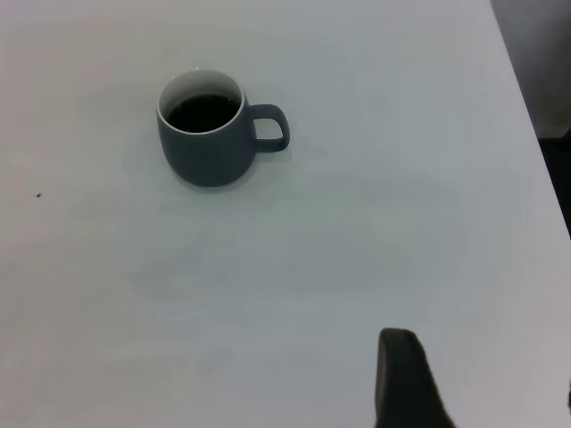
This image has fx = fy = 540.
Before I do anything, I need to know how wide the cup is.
9.0 centimeters
